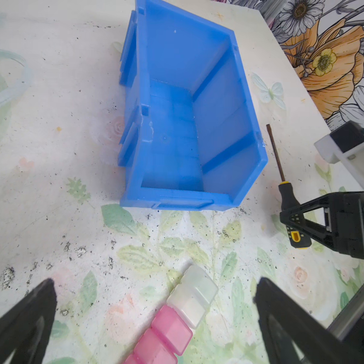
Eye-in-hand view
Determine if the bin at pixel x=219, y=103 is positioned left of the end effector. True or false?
false
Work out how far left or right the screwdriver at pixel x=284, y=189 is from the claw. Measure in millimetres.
right: 199
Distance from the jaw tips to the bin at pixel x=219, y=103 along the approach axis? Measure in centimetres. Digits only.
25.1
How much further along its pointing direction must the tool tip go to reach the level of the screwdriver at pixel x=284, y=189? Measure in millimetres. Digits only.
219
